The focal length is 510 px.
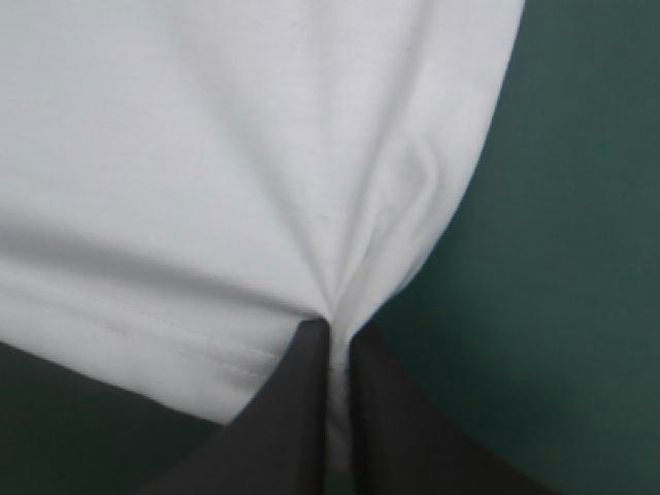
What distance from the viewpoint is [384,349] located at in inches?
3.97

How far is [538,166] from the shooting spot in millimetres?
176

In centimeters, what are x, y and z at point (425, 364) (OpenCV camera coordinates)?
(3.3, 4.8, 17.2)

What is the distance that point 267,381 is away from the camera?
0.297ft

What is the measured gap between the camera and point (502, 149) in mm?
180

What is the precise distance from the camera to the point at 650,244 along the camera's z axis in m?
0.16

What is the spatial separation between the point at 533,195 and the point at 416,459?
129 mm

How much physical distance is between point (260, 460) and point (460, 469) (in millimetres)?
25

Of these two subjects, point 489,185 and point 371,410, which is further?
point 489,185

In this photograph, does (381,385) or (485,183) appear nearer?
(381,385)

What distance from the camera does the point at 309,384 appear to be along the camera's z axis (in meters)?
0.09

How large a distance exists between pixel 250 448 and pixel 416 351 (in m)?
0.11

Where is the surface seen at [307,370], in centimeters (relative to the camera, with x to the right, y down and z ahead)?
(-0.4, 2.7, 9.3)

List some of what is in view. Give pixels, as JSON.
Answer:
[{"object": "T-shirt", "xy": [228, 134]}]

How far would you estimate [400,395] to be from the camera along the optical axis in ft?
0.28

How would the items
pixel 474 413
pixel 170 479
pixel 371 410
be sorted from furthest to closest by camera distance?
1. pixel 474 413
2. pixel 371 410
3. pixel 170 479

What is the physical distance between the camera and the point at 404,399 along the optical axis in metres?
0.08

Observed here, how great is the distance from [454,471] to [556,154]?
0.14m
